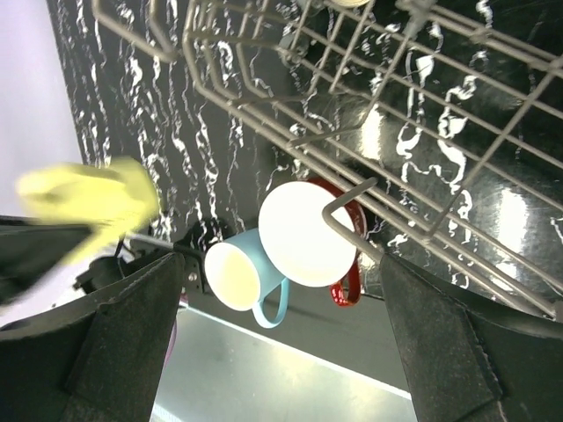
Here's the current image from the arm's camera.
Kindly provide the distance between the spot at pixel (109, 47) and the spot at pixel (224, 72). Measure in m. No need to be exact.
0.26 m
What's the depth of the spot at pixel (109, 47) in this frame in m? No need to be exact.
0.56 m
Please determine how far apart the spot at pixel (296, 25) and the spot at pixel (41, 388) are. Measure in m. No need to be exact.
0.38 m
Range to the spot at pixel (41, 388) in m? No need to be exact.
0.06 m
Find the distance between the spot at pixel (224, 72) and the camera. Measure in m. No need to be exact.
0.45 m
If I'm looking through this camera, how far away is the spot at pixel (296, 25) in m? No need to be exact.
0.36 m
